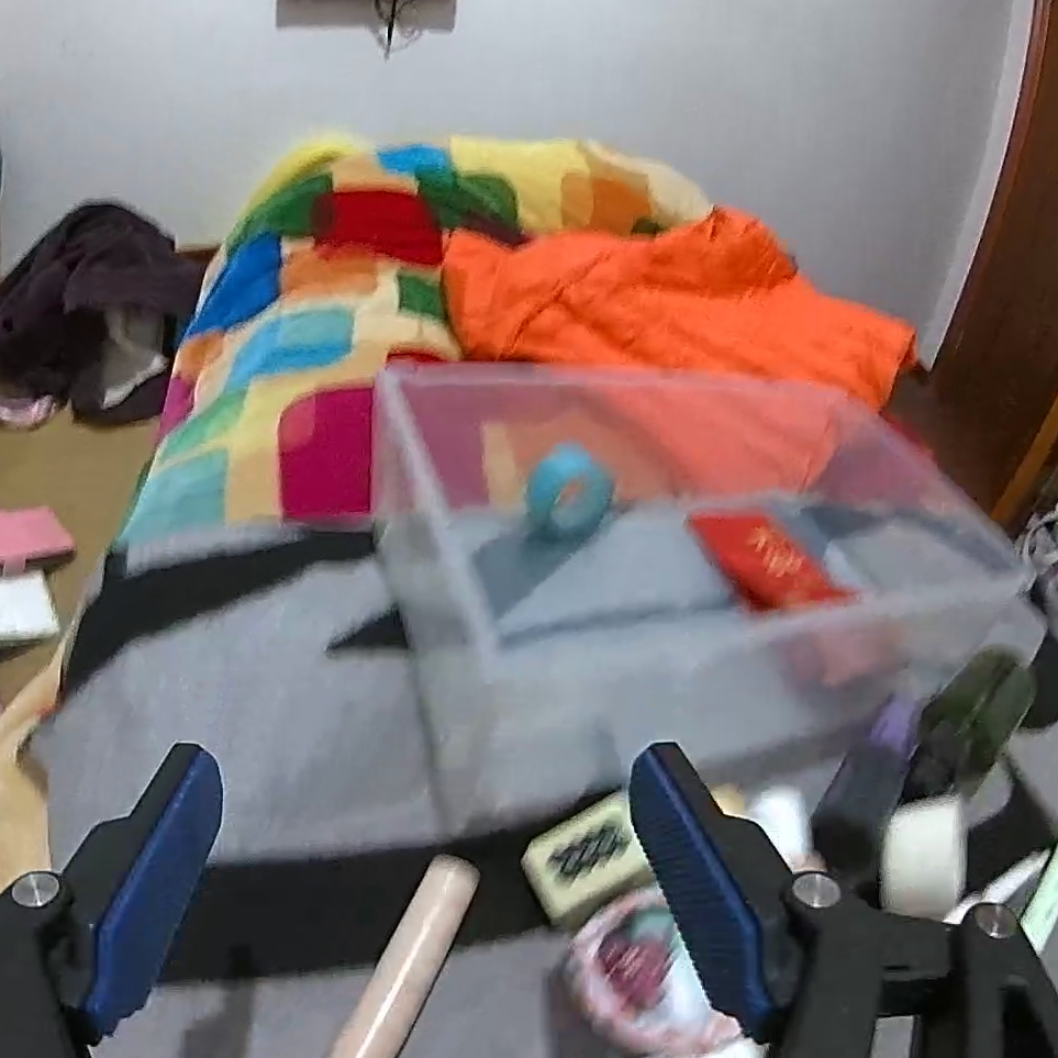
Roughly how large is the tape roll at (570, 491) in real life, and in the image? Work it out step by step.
Actual span ≈ 4.3 cm
Edges: (564, 540), (575, 445)
Span in the image = √((575 - 564)² + (540 - 445)²) = 96 px
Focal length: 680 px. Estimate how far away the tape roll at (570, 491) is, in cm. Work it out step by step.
Depth = focal length × actual span / span in the image = 680 × 4.3 / 96 = 30.5 cm
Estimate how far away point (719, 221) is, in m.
0.659
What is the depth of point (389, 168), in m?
0.764
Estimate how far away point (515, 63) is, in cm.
127.8
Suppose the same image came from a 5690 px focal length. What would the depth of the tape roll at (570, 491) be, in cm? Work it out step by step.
Depth = focal length × actual span / span in the image = 5690 × 4.3 / 96 = 254.9 cm
